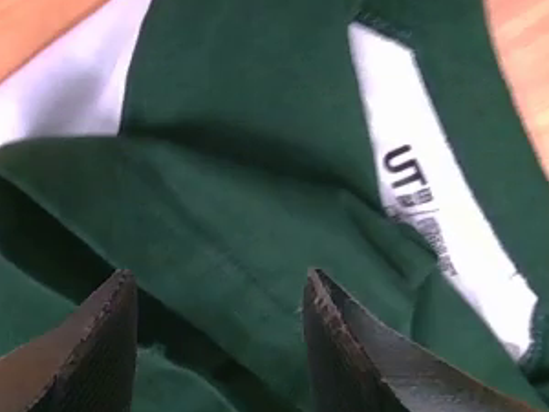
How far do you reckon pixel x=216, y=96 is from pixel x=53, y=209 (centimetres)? 5.8 centimetres.
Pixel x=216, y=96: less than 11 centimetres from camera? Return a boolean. False
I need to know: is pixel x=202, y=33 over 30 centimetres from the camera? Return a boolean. False
